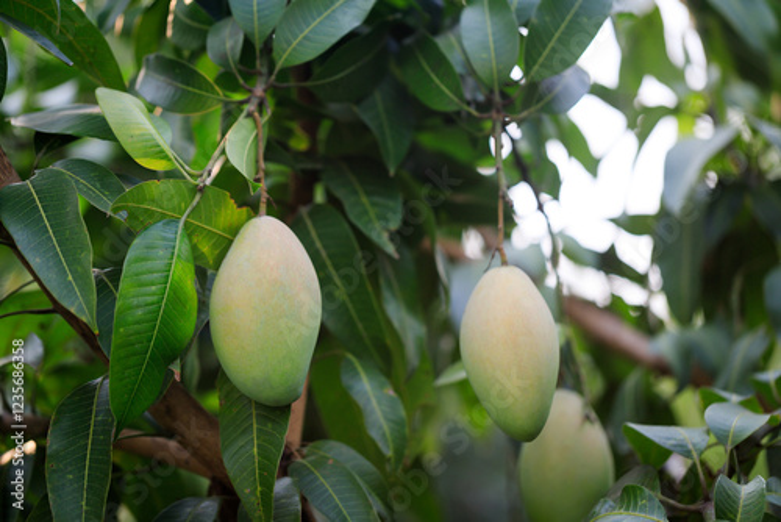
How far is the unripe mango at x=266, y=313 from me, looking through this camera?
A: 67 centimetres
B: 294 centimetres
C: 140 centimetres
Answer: A
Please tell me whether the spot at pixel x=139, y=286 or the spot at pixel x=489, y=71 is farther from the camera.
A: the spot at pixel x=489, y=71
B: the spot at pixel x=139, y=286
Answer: A
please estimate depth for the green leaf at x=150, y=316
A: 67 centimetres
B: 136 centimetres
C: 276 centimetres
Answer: A
